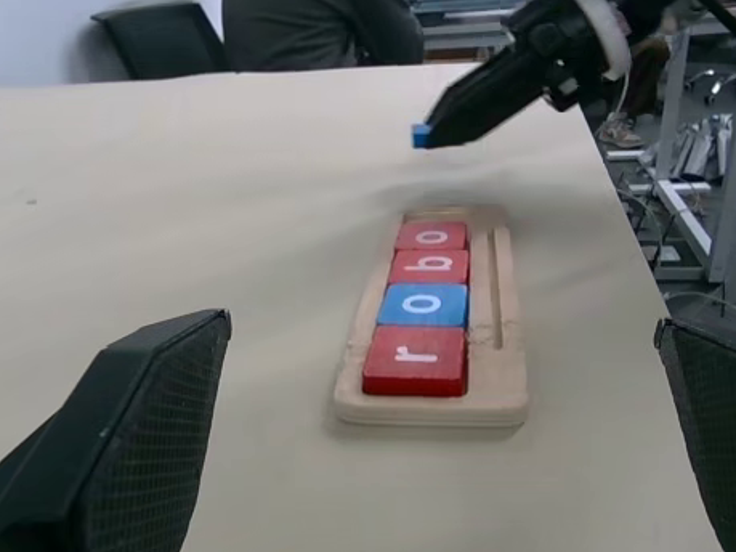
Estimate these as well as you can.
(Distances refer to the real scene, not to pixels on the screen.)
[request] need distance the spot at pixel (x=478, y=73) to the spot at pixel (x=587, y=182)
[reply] About 3.3 inches.
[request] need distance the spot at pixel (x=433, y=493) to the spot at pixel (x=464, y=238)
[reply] About 5.6 inches.
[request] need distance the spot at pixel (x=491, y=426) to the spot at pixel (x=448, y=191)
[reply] About 7.4 inches.
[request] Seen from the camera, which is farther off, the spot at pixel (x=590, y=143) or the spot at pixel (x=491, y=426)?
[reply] The spot at pixel (x=590, y=143).
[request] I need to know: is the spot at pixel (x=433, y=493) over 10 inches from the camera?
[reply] No.
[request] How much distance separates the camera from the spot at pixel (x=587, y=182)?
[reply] About 13.4 inches.
